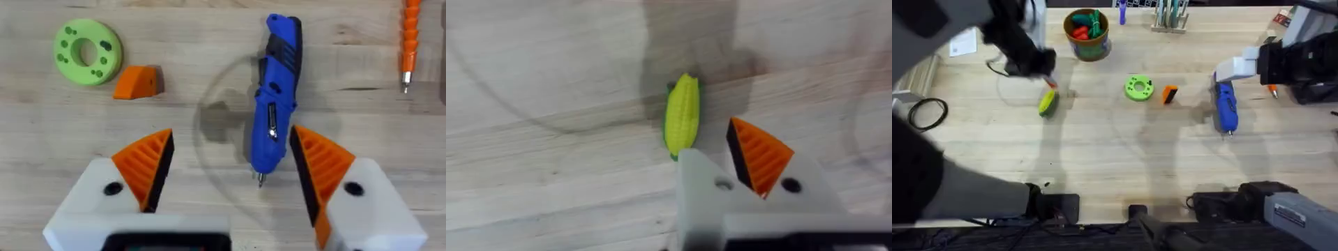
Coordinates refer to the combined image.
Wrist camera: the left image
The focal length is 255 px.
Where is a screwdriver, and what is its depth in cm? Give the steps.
Location: (277, 99)
Endpoints: (266, 174), (285, 16)
Size in pixels = √((285 − 266)² + (174 − 16)²) = 159 px
Actual size ≈ 20.1 cm
Distance from the camera = focal length × actual size / size in pixels = 255 × 20.1 / 159 = 32.2 cm
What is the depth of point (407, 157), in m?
0.361
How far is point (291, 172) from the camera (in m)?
0.374
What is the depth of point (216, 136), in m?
0.372
